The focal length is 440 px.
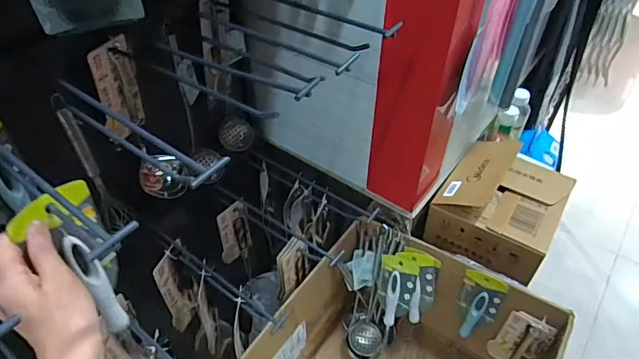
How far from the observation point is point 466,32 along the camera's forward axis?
0.63 m

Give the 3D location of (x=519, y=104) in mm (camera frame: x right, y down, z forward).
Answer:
(456, -172, 1011)

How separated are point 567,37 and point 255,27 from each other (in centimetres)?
78.6

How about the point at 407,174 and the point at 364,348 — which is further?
the point at 364,348

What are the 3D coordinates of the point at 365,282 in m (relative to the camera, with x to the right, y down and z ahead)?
(0.092, 0.206, 0.890)

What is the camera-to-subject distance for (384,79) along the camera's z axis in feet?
2.25

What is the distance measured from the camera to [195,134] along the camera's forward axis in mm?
773

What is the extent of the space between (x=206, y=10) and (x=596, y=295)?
1547 mm

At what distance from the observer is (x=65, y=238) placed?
1.303 ft

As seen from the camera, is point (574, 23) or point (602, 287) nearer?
point (574, 23)

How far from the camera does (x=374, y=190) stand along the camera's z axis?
2.812 feet

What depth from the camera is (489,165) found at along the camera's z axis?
87.8 centimetres

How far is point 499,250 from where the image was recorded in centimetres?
80.3

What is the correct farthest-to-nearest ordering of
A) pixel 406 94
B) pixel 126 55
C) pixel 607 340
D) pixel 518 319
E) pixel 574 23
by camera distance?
pixel 607 340 → pixel 574 23 → pixel 518 319 → pixel 406 94 → pixel 126 55

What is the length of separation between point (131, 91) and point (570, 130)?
262.8 cm

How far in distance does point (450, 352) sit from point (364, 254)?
0.946ft

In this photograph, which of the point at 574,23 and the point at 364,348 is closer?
the point at 364,348

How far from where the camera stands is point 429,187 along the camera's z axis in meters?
0.87

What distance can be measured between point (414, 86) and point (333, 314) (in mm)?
543

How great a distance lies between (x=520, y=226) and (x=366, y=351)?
408 mm

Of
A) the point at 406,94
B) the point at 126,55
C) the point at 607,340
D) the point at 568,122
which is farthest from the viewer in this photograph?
the point at 568,122

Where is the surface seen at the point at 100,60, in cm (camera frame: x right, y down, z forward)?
(-27.5, -15.0, 55.7)

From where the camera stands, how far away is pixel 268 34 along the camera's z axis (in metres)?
0.75
